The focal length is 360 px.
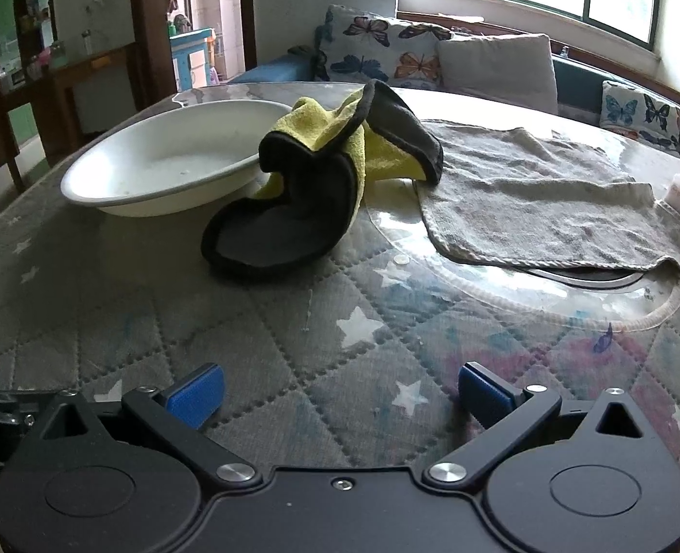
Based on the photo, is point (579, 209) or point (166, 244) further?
point (579, 209)

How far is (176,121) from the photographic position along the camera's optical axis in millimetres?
326

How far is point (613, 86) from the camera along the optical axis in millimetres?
1230

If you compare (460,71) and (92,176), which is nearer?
(92,176)

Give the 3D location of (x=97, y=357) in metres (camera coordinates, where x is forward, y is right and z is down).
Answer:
(0.155, -0.126, 0.042)

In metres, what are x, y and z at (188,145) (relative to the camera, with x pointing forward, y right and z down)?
(0.329, -0.153, -0.132)

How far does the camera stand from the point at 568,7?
4.772 feet

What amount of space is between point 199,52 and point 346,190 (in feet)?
10.110

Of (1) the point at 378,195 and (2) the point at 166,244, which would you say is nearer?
(2) the point at 166,244

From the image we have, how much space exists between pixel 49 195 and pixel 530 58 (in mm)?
1796

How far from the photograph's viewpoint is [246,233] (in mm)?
213

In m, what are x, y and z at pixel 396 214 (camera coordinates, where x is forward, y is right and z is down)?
(0.245, 0.039, -0.043)

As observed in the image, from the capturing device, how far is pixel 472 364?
0.132 metres

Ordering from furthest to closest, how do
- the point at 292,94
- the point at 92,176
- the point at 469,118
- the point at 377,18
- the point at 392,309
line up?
the point at 377,18 > the point at 292,94 > the point at 469,118 > the point at 92,176 > the point at 392,309

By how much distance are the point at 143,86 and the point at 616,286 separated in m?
2.498

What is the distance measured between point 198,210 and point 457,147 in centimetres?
25.3

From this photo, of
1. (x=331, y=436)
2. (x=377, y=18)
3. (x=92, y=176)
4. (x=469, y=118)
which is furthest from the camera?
(x=377, y=18)

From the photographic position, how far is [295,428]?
13.4 centimetres

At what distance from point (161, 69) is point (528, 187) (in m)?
2.404

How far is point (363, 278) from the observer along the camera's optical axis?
19.8 centimetres

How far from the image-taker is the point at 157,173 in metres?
0.296

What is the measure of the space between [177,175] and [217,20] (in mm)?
3850

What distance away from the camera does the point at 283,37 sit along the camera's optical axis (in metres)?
1.593
